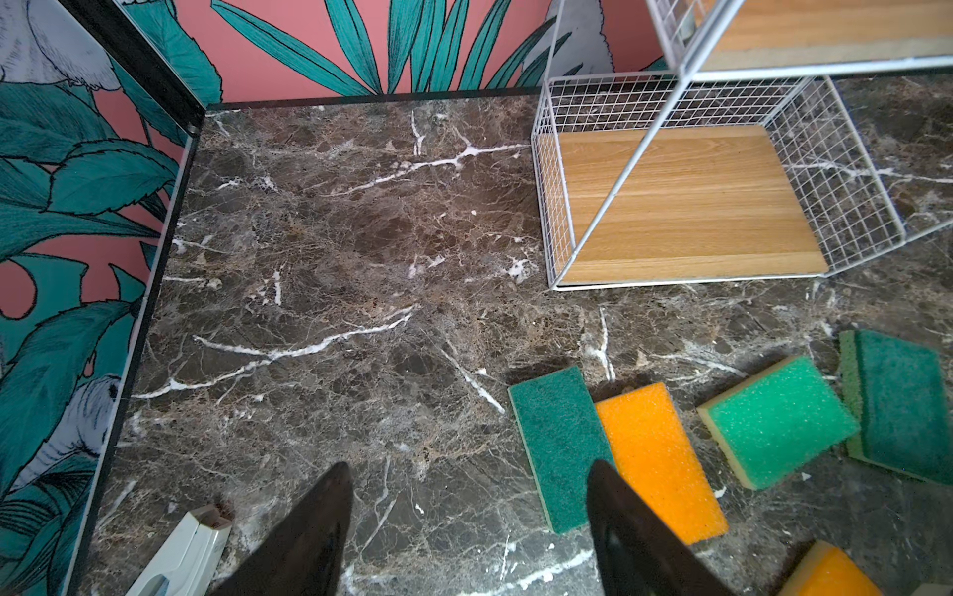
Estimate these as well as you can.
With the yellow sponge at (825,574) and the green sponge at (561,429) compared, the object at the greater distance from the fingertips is the yellow sponge.
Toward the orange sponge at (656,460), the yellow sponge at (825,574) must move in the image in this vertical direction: up.
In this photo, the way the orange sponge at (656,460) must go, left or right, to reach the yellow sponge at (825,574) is right.
